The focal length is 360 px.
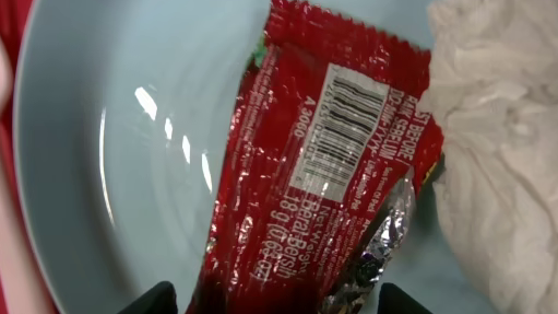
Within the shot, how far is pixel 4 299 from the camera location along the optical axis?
14.2cm

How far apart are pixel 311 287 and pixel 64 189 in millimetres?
87

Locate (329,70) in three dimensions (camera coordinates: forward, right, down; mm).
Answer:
(84, 12, -20)

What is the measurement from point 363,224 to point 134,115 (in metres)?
0.081

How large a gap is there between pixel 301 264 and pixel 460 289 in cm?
4.8

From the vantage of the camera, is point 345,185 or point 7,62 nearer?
point 345,185

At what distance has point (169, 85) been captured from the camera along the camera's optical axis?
114 millimetres

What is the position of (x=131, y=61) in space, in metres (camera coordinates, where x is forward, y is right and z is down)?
(0.114, -0.047, -0.030)

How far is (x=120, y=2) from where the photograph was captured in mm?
108

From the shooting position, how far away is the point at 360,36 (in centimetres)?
8.9

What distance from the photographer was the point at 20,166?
0.108 m

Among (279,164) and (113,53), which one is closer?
(279,164)

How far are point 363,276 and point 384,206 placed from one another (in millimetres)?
18

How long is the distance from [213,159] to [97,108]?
0.138ft

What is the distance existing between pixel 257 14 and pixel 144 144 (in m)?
0.055

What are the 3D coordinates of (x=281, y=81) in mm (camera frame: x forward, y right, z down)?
(84, 1, -18)

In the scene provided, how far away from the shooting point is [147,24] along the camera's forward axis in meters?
0.111

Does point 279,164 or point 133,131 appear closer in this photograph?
point 279,164

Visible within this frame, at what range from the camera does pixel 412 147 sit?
8.4 centimetres

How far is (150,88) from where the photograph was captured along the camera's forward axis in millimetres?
115

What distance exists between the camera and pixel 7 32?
0.127m
